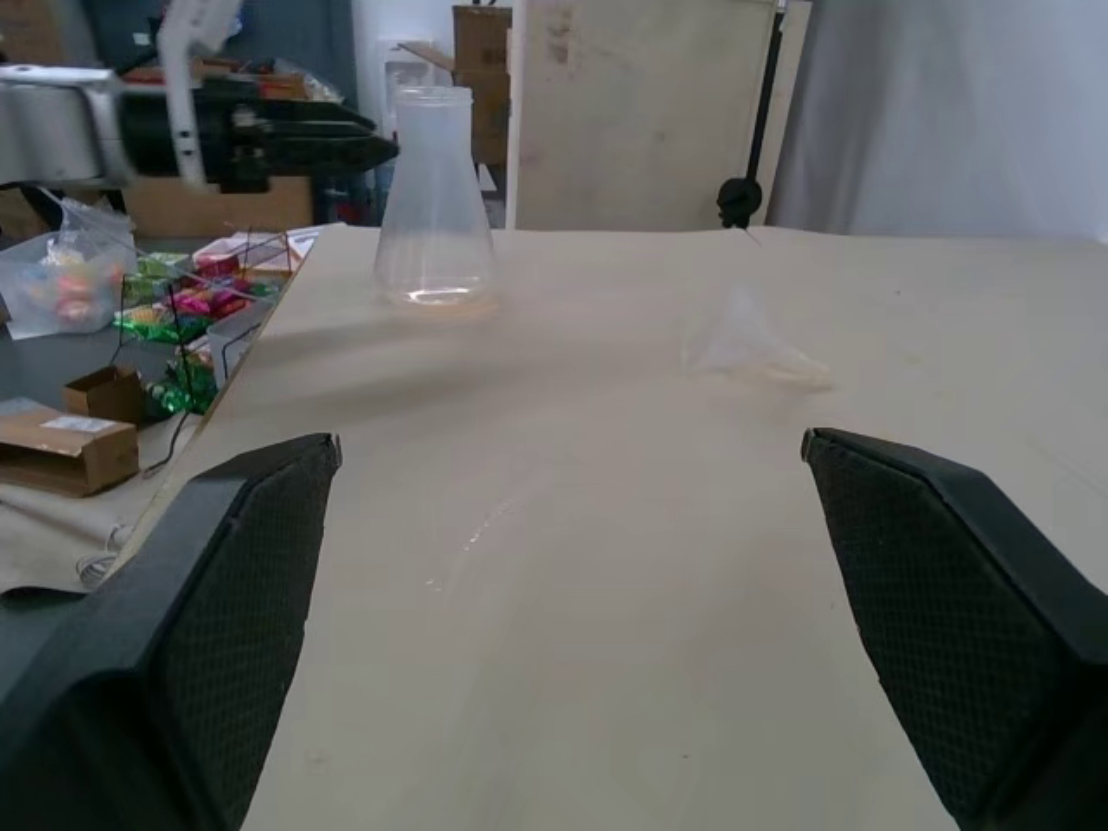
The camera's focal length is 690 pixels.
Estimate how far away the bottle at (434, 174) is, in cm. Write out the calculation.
True size ≈ 13.4 cm
Endpoints: (434, 87), (434, 310)
Apparent size = 310 − 87 = 223 px
Depth = focal length × true size / apparent size = 690 × 13.4 / 223 = 41.5 cm
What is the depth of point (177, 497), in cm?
7.3
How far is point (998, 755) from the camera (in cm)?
6.4
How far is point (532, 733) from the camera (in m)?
0.192
